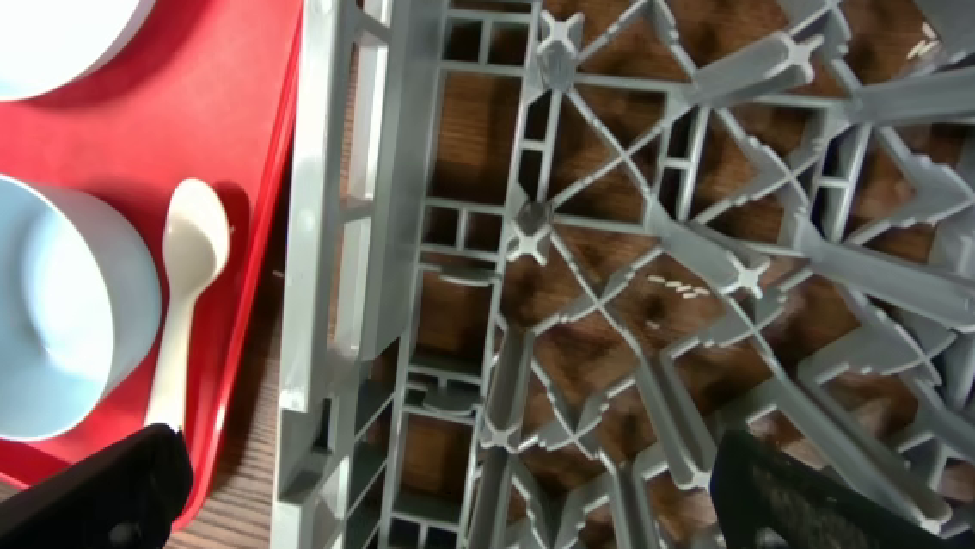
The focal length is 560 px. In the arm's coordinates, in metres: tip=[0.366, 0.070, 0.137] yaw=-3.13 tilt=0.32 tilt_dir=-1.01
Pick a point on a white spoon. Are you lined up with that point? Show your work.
White spoon: pixel (196, 228)
Where the gripper would land: (501, 288)
Error right in the picture ≈ -0.138 m
Error up in the picture ≈ 0.019 m
Picture right, in the arm's axes = (cos(yaw), sin(yaw)) = (cos(-3.13), sin(-3.13)) = (-1.000, -0.012)
Picture up, in the arm's axes = (-sin(yaw), cos(yaw)) = (0.012, -1.000)
Move = error right * picture right + error up * picture up = -0.138 * (-1.000, -0.012) + 0.019 * (0.012, -1.000) = (0.138, -0.017) m
Goal = tip + move = (0.366, 0.070) + (0.138, -0.017) = (0.504, 0.053) m
Distance to move = sqrt(0.138^2 + (-0.017)^2) = 0.139 m
Lined up (within 0.02 m)? 0.139 >= 0.02, so no
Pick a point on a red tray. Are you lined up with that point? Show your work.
Red tray: pixel (177, 114)
Where the gripper would land: (501, 288)
Error right in the picture ≈ -0.149 m
Error up in the picture ≈ 0.069 m
Picture right, in the arm's axes = (cos(yaw), sin(yaw)) = (cos(-3.13), sin(-3.13)) = (-1.000, -0.012)
Picture up, in the arm's axes = (-sin(yaw), cos(yaw)) = (0.012, -1.000)
Move = error right * picture right + error up * picture up = -0.149 * (-1.000, -0.012) + 0.069 * (0.012, -1.000) = (0.150, -0.067) m
Goal = tip + move = (0.366, 0.070) + (0.150, -0.067) = (0.516, 0.003) m
Distance to move = sqrt(0.150^2 + (-0.067)^2) = 0.164 m
Lined up (within 0.02 m)? 0.164 >= 0.02, so no
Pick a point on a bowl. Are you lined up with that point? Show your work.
Bowl: pixel (28, 269)
Where the gripper would land: (501, 288)
Error right in the picture ≈ -0.240 m
Error up in the picture ≈ -0.006 m (as if seen from straight overhead; perspective puts the point's pixel above the landing spot)
Picture right, in the arm's axes = (cos(yaw), sin(yaw)) = (cos(-3.13), sin(-3.13)) = (-1.000, -0.012)
Picture up, in the arm's axes = (-sin(yaw), cos(yaw)) = (0.012, -1.000)
Move = error right * picture right + error up * picture up = -0.240 * (-1.000, -0.012) + (-0.006) * (0.012, -1.000) = (0.240, 0.009) m
Goal = tip + move = (0.366, 0.070) + (0.240, 0.009) = (0.606, 0.079) m
Distance to move = sqrt(0.240^2 + 0.009^2) = 0.240 m
Lined up (within 0.02 m)? 0.240 >= 0.02, so no
